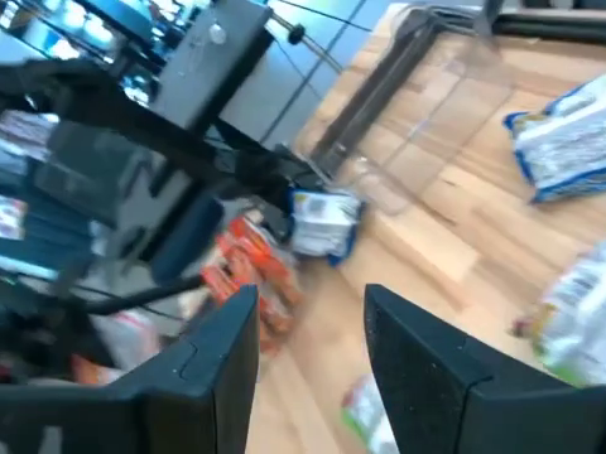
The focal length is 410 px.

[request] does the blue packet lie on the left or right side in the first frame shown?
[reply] right
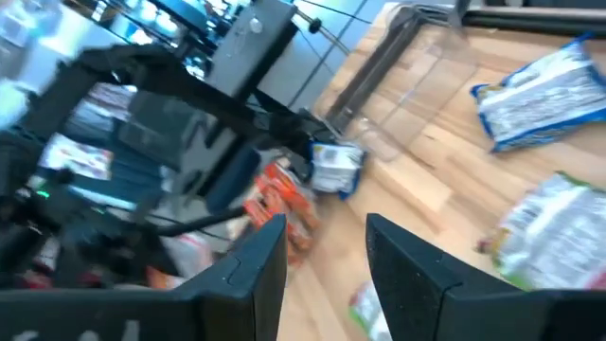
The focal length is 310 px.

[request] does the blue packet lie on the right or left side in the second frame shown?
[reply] right
